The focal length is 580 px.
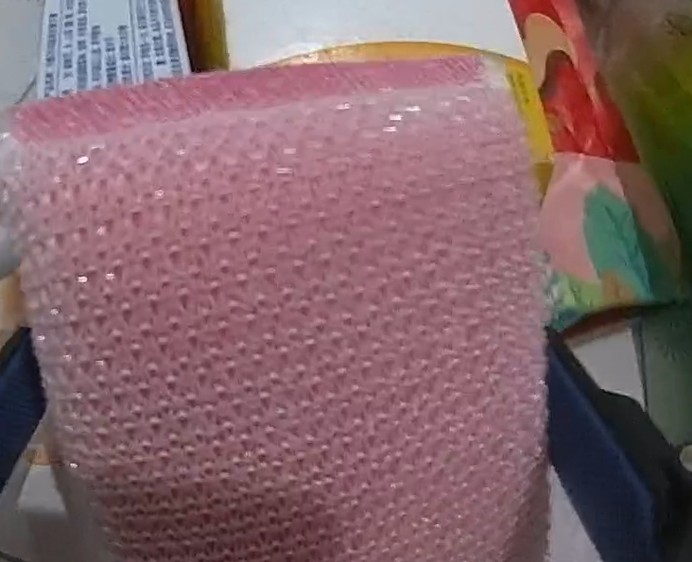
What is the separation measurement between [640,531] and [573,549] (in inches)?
2.45

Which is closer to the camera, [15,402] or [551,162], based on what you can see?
[15,402]

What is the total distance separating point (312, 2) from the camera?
0.106m

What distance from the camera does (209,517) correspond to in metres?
0.075

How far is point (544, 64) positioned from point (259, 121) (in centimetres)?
12.7

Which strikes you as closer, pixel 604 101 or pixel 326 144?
pixel 326 144

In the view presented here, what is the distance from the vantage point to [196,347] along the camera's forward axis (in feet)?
0.231

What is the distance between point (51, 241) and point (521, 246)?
2.59 inches

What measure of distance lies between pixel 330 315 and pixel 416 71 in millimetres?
38

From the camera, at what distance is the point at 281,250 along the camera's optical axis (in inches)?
2.83

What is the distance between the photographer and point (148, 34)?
0.366ft

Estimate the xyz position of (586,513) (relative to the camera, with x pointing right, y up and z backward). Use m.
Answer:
(0.039, -0.039, -0.083)

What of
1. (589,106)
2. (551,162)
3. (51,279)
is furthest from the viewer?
(589,106)

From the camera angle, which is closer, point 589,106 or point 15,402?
point 15,402

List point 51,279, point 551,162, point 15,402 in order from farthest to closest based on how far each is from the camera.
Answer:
1. point 551,162
2. point 15,402
3. point 51,279

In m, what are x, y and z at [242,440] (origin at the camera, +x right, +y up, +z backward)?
(-0.013, -0.021, -0.074)

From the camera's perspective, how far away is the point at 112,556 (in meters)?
0.074

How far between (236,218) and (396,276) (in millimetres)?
23

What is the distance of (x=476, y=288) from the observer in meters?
0.083

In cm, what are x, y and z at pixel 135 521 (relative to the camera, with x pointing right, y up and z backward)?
(-2.8, -3.5, -7.3)

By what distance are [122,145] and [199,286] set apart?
0.020 meters

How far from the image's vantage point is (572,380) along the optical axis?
0.302 ft

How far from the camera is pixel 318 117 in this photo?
0.238 ft
